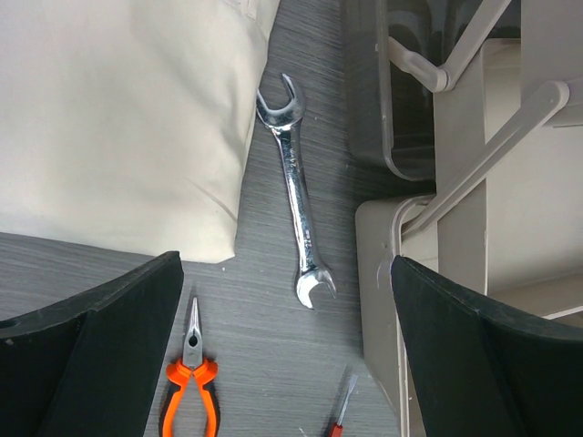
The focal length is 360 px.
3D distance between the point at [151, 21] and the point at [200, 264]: 202 millimetres.
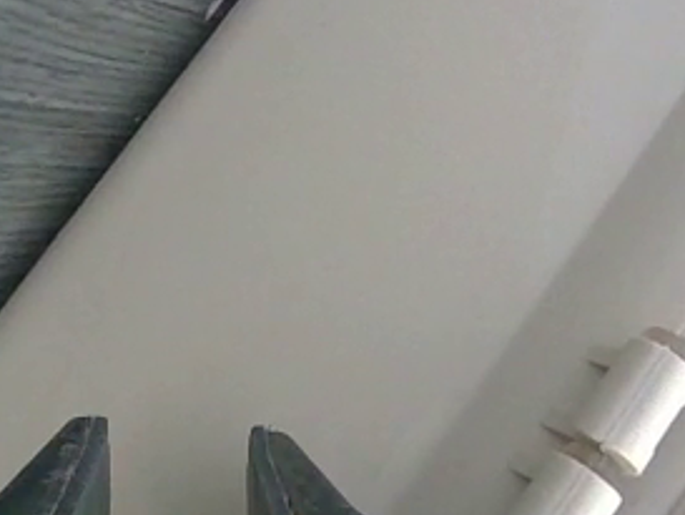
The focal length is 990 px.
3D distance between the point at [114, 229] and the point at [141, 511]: 54 millimetres.
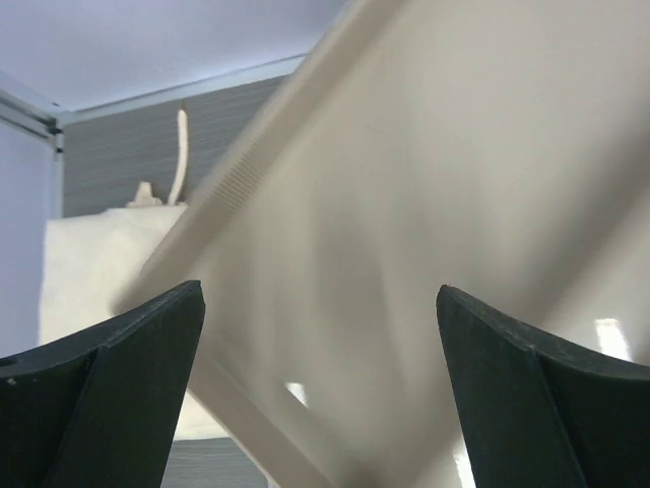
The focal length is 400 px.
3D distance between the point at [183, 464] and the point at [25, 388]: 457 millimetres.
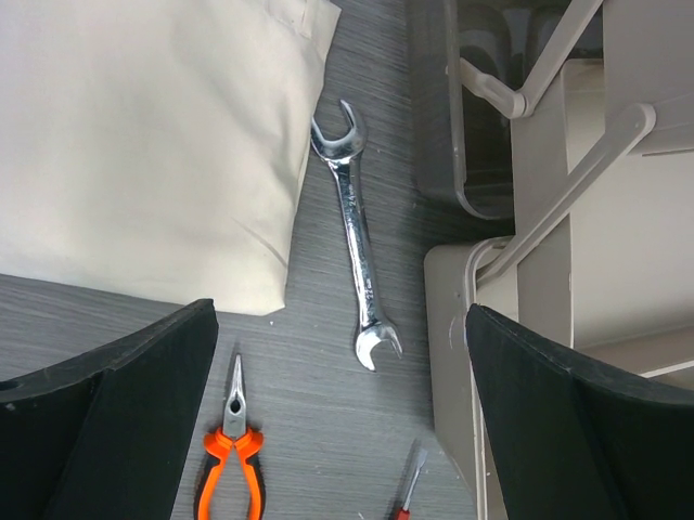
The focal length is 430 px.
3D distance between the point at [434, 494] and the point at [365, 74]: 388 millimetres.
